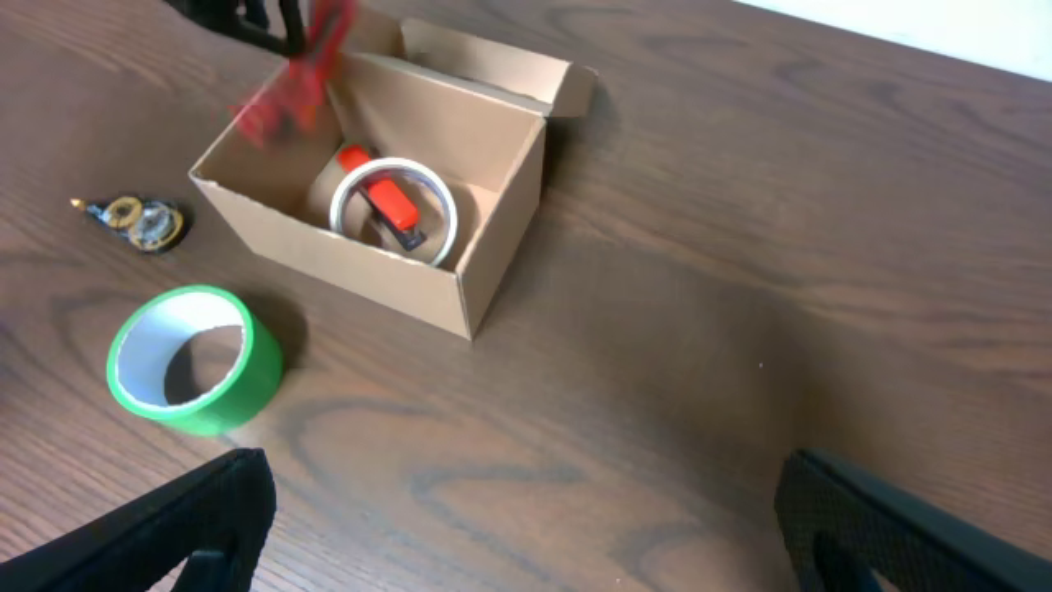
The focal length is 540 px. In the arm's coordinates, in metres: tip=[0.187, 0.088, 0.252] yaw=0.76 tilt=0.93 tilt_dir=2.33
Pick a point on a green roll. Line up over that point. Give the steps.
Green roll: at (194, 309)
Spot straight below the gripper: (520, 558)
Offset right in the picture: about -0.227 m
Offset up in the picture: about 0.150 m
Picture right, in the arm's axes = (cos(yaw), sin(yaw)) = (cos(0.76), sin(0.76)) = (0.725, 0.689)
Picture up, in the arm's axes = (-sin(yaw), cos(yaw)) = (-0.689, 0.725)
Move = offset right * picture right + offset up * picture up = -0.227 * (0.725, 0.689) + 0.150 * (-0.689, 0.725) = (-0.268, -0.048) m
Target = tip + move = (0.187, 0.088) + (-0.268, -0.048) = (-0.081, 0.040) m
Length of the move = sqrt((-0.268)^2 + (-0.048)^2) = 0.272 m
Lined up before moving (within 0.02 m)? 0.272 >= 0.02, so no
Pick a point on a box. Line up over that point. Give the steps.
Box: at (444, 97)
Spot straight below the gripper: (520, 558)
Offset right in the picture: about -0.057 m
Offset up in the picture: about 0.293 m
Picture right, in the arm's axes = (cos(yaw), sin(yaw)) = (cos(0.76), sin(0.76)) = (0.725, 0.689)
Picture up, in the arm's axes = (-sin(yaw), cos(yaw)) = (-0.689, 0.725)
Move = offset right * picture right + offset up * picture up = -0.057 * (0.725, 0.689) + 0.293 * (-0.689, 0.725) = (-0.243, 0.173) m
Target = tip + move = (0.187, 0.088) + (-0.243, 0.173) = (-0.056, 0.261) m
Length of the move = sqrt((-0.243)^2 + 0.173^2) = 0.298 m
Lined up before moving (within 0.02 m)? 0.298 >= 0.02, so no
